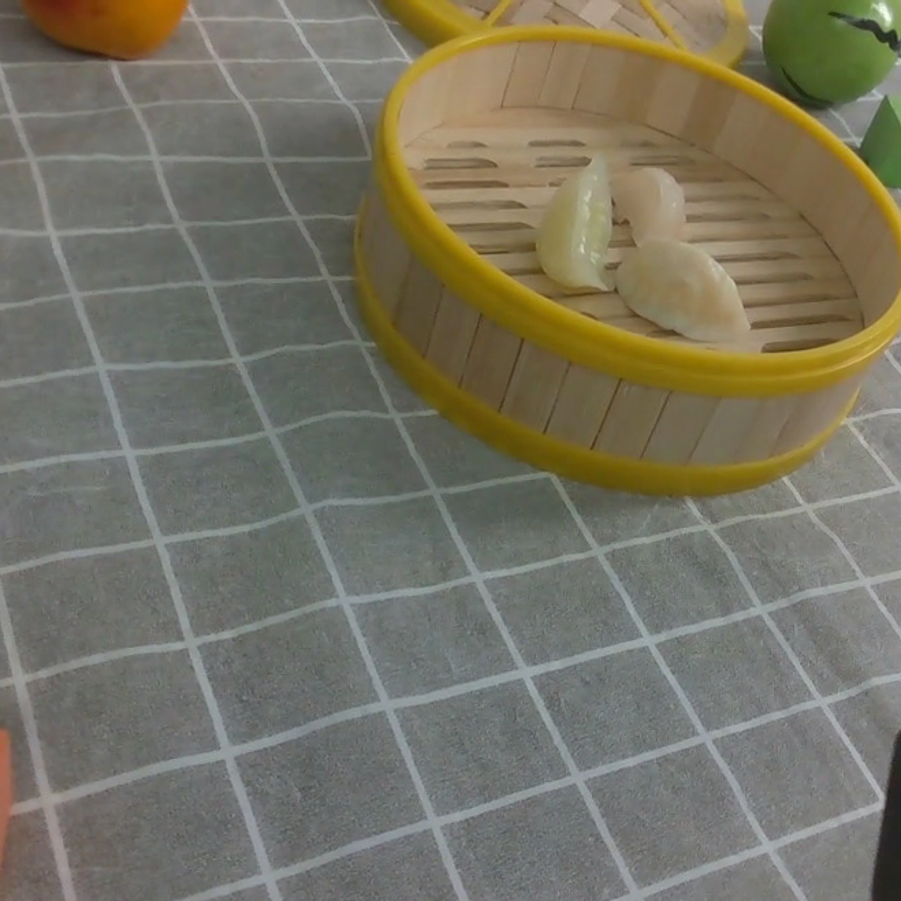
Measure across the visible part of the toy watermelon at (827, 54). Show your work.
Physical size ≈ 7.2 cm
Endpoints: (764, 54), (900, 54)
Apparent size = 900 - 764 = 136 px
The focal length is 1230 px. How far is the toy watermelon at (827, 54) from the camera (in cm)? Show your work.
Depth = focal length · physical size / apparent size = 1230 · 7.2 / 136 = 65.1 cm
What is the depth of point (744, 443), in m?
0.46
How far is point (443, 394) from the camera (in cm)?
46.3
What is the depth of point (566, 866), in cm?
36.1
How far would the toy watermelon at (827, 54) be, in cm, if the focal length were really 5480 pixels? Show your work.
Depth = focal length · physical size / apparent size = 5480 · 7.2 / 136 = 290.1 cm
